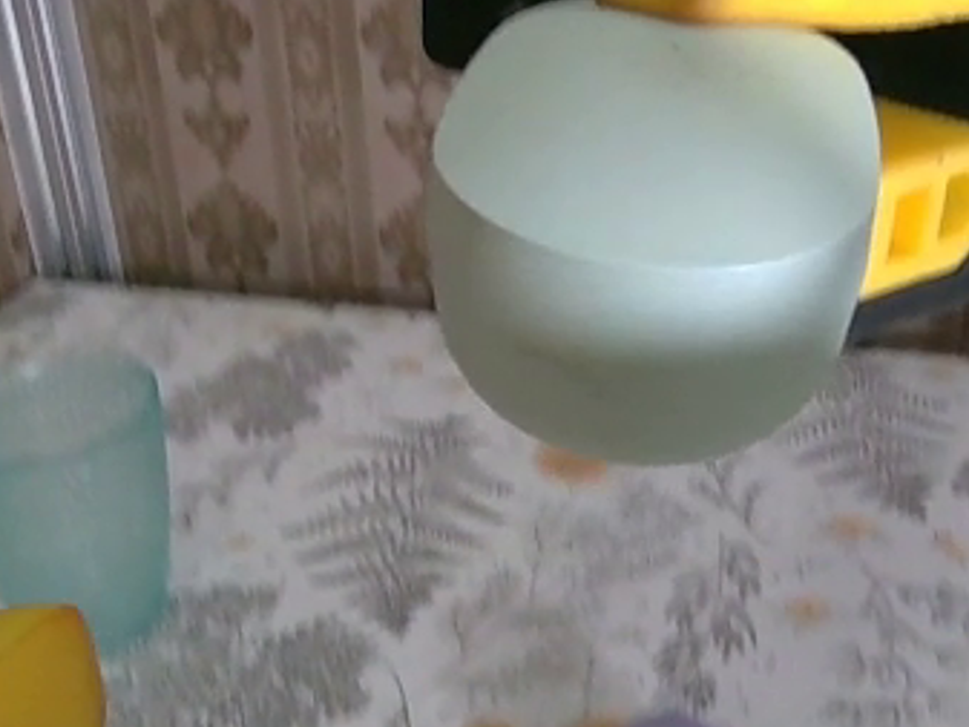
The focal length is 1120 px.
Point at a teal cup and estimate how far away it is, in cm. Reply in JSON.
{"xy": [38, 478], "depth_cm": 37.7}
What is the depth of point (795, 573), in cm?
46.2
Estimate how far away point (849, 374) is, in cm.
61.0
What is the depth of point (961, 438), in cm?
55.1
